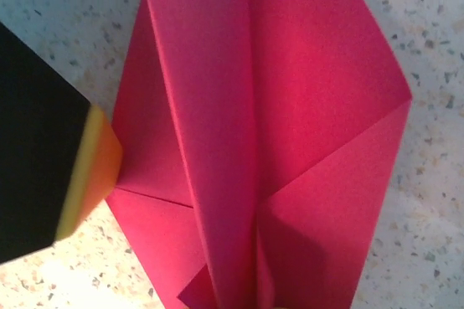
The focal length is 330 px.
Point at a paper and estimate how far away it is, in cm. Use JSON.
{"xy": [261, 112], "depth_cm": 10.7}
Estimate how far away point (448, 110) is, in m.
0.11
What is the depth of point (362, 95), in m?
0.10
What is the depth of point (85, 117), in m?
0.08
